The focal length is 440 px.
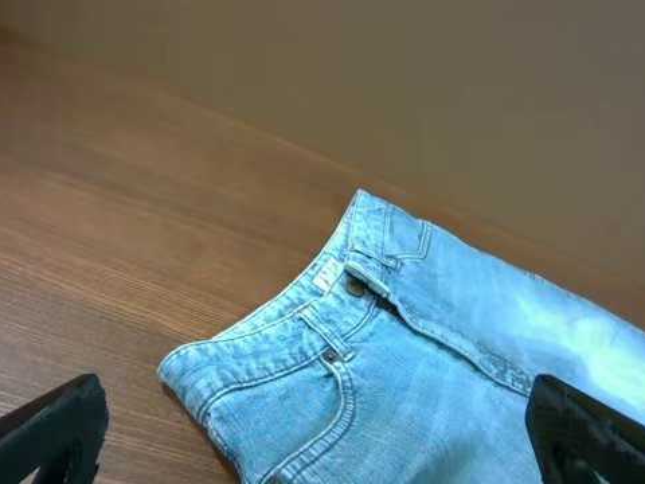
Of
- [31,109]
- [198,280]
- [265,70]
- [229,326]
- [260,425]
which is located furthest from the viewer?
[265,70]

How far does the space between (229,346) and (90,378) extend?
190 mm

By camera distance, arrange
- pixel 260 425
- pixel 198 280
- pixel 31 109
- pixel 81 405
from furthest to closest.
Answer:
1. pixel 31 109
2. pixel 198 280
3. pixel 260 425
4. pixel 81 405

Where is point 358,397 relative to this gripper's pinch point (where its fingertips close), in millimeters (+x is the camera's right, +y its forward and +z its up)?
(25, 189, -67)

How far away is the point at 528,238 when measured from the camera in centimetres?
63.5

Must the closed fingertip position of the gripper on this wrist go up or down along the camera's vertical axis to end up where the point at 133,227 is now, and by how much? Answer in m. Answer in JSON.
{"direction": "up", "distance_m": 0.045}

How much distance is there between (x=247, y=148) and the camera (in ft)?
1.761

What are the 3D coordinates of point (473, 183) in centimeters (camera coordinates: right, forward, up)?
(20.9, 60.3, 8.1)

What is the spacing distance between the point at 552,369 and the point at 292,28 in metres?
0.467

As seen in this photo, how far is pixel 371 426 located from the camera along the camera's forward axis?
0.273 metres

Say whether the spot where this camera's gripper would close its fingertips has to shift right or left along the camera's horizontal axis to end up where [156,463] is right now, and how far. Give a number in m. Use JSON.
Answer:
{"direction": "left", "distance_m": 0.082}

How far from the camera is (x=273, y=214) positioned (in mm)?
440

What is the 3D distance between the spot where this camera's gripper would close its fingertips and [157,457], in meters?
0.168

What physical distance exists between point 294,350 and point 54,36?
21.84 inches

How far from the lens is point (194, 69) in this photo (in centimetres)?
56.9

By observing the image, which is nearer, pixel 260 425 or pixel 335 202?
pixel 260 425

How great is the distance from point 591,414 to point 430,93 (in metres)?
0.526

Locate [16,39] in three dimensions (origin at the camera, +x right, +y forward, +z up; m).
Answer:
(-0.389, 0.547, 0.257)

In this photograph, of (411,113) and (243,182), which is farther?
(411,113)

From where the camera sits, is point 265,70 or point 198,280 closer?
point 198,280

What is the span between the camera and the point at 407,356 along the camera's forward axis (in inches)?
12.99

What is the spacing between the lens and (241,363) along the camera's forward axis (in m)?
0.269

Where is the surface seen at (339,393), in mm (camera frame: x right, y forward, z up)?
(11, 282, -98)

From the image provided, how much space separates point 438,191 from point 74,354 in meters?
0.498

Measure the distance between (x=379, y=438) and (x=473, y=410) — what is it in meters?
0.086

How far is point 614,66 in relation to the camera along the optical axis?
1.638 ft

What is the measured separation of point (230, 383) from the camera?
0.255m
